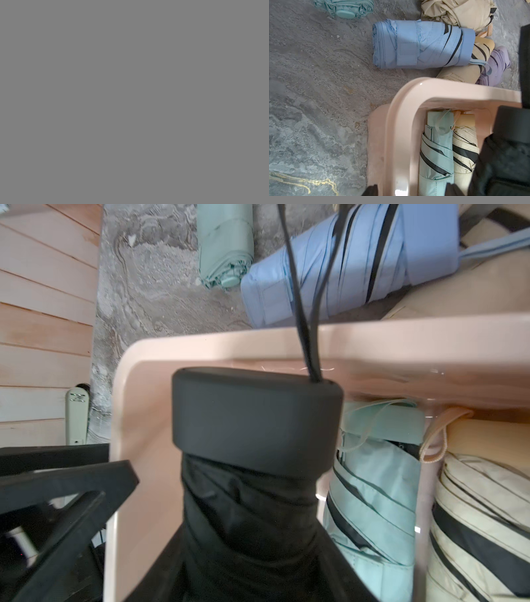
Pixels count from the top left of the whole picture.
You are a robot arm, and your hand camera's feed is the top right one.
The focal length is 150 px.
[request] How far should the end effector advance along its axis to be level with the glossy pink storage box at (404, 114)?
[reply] Something like 15 millimeters.
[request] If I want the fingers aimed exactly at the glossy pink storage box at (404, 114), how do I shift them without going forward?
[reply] 5 millimeters left and 44 millimeters up to line up with the glossy pink storage box at (404, 114).
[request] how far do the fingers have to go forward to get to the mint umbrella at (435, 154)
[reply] Approximately 90 millimeters.
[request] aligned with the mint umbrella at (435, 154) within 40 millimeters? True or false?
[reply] False.
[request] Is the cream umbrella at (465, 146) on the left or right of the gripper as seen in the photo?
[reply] Hmm, right.
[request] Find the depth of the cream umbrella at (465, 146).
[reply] The depth is 215 millimeters.
